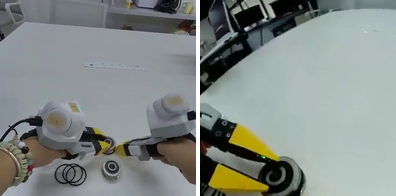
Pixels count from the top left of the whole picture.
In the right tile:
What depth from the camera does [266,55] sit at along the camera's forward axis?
0.51 metres

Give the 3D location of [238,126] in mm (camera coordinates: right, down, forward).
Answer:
(-53, 25, 127)

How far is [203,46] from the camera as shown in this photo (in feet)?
11.45

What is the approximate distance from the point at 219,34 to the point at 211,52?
21.9 cm

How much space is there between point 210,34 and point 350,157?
5.97 meters

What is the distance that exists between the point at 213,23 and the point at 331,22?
0.67 m

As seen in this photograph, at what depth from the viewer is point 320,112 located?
0.19m

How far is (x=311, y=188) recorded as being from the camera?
113 millimetres

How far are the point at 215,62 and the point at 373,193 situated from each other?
3.58 m

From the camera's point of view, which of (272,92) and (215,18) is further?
(215,18)

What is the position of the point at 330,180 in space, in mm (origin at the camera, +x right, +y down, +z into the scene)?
(28, 70, 114)

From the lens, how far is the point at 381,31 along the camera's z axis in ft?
1.20

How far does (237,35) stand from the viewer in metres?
0.61

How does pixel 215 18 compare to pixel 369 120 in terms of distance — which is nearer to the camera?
pixel 369 120

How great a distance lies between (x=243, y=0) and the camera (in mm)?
3662

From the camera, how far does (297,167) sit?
0.377 feet

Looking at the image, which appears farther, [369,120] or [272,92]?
[272,92]
